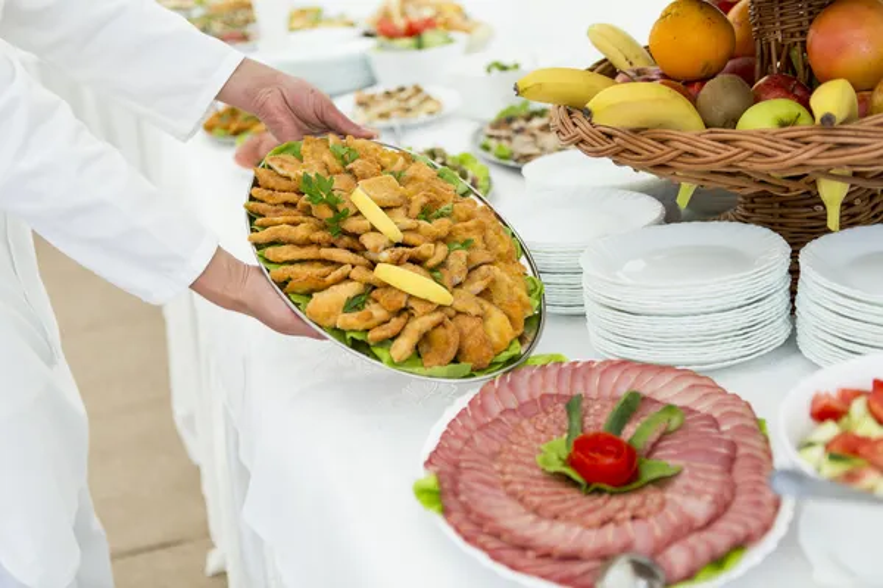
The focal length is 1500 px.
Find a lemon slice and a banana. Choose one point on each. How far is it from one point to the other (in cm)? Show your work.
Lemon slice: pixel (412, 284), depth ≈ 160.0 cm
Banana: pixel (830, 115), depth ≈ 148.7 cm
Gap in the image plane ≈ 44.9 cm
Depth gap = 160.0 - 148.7 = 11.3 cm
Straight-line distance = √(gap in the image plane² + depth gap²) = √(44.9² + 11.3²) = 46.3 cm
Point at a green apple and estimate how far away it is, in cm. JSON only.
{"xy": [774, 115], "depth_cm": 156.7}
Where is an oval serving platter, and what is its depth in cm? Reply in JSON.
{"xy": [468, 379], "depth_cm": 159.0}
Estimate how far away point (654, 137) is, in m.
1.587
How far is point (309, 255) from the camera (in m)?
1.676
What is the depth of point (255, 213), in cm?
179.1
